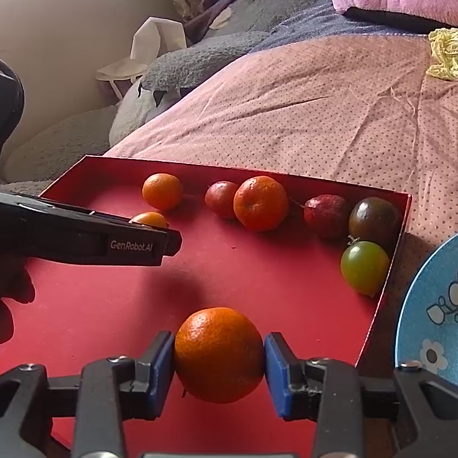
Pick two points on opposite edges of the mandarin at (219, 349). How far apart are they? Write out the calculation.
Physical size ≈ 3.3 cm
Edges: (219, 307), (219, 404)
Size in pixels = 404 − 307 = 97 px
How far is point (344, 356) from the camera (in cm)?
21.8
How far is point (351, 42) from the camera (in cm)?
51.1
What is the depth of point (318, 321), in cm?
24.1
